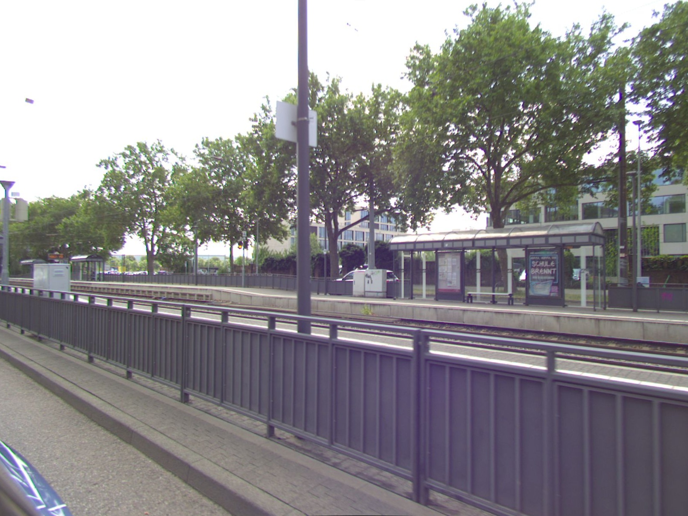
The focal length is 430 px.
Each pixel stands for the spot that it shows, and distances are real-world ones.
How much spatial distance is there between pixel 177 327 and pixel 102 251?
80764 mm

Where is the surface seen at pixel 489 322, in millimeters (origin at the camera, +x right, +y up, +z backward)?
(4559, -1969, -13214)

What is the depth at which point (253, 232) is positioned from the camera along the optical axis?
46.6m

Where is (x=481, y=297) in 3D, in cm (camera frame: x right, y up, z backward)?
(567, -158, -1740)

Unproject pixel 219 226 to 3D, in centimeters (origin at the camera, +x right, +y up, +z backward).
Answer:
(-1251, 312, -4391)

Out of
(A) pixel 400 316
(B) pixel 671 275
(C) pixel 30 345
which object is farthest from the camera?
(B) pixel 671 275

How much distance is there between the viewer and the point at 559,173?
2379 centimetres

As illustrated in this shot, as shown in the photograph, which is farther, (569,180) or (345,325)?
(569,180)

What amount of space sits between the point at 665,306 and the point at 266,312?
1475cm

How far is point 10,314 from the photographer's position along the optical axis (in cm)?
989

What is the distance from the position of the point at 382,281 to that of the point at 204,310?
8.65m

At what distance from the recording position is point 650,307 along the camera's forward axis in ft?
45.4

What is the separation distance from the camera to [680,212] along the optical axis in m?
58.1

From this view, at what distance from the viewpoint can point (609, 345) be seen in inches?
401

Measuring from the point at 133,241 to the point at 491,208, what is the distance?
59.2 meters

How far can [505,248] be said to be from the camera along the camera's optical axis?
1554 cm

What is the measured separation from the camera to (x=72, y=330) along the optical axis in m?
6.83

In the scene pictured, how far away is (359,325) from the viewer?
45.3 ft

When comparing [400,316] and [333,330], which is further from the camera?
[400,316]

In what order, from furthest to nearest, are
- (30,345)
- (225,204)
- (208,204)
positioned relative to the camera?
1. (225,204)
2. (208,204)
3. (30,345)

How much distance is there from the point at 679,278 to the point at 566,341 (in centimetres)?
2348

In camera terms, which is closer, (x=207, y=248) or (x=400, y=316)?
(x=400, y=316)

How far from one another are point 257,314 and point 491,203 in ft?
54.4
